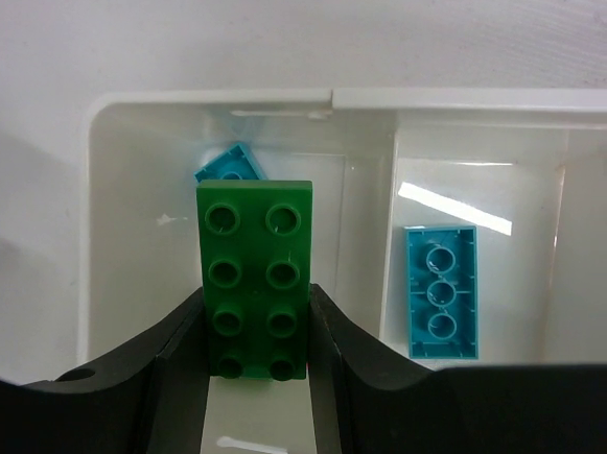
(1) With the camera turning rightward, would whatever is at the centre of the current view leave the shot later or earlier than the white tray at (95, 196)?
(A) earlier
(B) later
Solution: B
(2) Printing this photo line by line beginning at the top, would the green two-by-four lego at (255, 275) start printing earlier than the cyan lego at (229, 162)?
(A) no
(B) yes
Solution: A
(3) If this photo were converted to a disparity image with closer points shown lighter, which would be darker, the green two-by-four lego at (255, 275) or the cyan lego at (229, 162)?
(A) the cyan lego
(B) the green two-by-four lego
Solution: A
